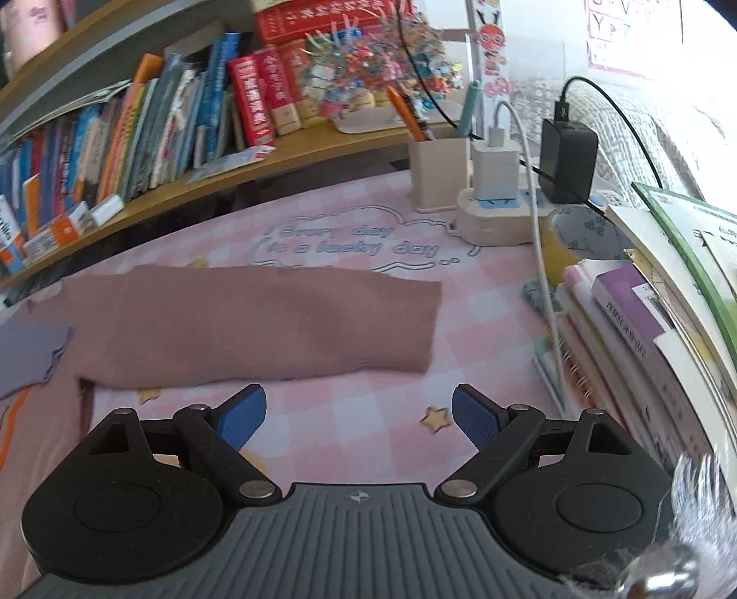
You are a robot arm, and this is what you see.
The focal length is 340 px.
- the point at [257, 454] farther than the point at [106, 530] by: 14 cm.
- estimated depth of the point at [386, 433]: 18 cm.
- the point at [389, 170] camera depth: 55 cm.
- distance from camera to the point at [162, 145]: 40 cm.
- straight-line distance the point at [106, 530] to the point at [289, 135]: 52 cm.
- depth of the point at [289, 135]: 46 cm.
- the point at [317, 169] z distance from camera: 57 cm.
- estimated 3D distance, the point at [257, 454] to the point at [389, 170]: 50 cm.
